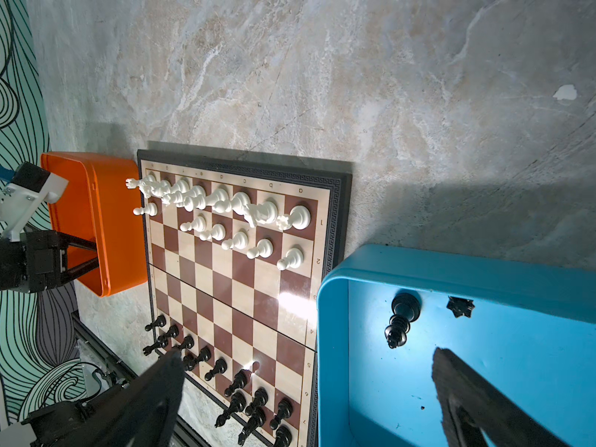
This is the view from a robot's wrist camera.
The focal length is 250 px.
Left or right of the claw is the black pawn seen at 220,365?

left

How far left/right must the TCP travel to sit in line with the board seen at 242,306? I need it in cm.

6.4 centimeters left

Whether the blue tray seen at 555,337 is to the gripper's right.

yes

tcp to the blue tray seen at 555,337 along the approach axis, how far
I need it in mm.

37 millimeters

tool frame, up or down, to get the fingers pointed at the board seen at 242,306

down

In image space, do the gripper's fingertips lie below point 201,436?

no

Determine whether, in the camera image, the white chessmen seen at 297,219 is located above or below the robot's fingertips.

above

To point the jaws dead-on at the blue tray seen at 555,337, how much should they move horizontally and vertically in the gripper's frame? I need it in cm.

14.4 centimeters right, 3.4 centimeters down

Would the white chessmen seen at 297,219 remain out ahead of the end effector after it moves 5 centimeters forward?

yes

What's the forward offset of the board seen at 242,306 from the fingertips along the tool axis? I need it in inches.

5.4 inches

